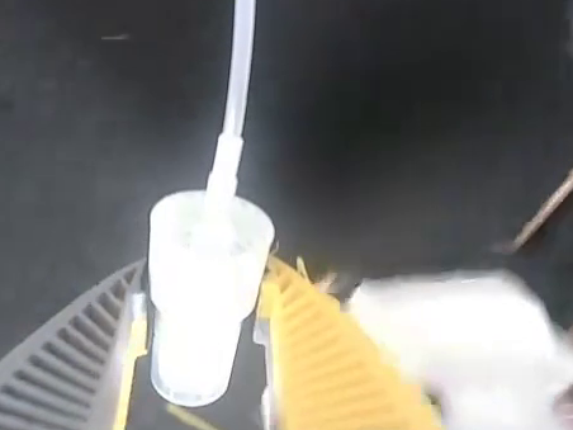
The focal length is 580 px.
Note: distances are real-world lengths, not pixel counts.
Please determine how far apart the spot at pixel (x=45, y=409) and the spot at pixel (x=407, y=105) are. Approximately 13 cm.
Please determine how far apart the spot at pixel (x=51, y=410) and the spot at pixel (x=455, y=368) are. Approximately 15 cm.
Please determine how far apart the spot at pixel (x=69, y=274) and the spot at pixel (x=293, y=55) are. Approximately 10 cm.
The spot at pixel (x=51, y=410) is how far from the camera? The camera is 9 cm from the spot at pixel (x=51, y=410).
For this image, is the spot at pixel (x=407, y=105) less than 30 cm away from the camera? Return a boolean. True
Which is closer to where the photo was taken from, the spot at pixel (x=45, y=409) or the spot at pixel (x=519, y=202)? Closer: the spot at pixel (x=45, y=409)
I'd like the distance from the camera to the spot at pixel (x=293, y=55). The spot at pixel (x=293, y=55) sits about 16 cm away.
